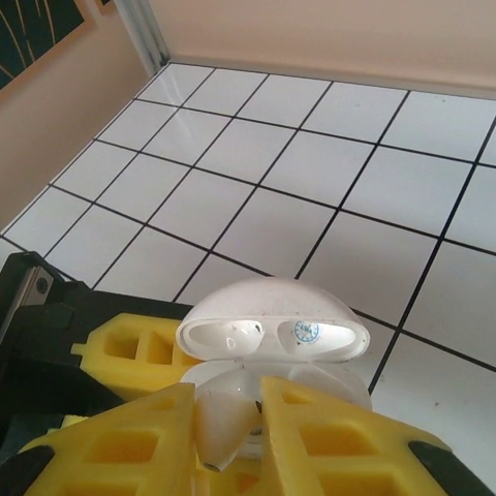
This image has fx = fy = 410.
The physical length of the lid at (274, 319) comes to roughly 4.1 cm.
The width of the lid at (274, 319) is 2.1 cm.
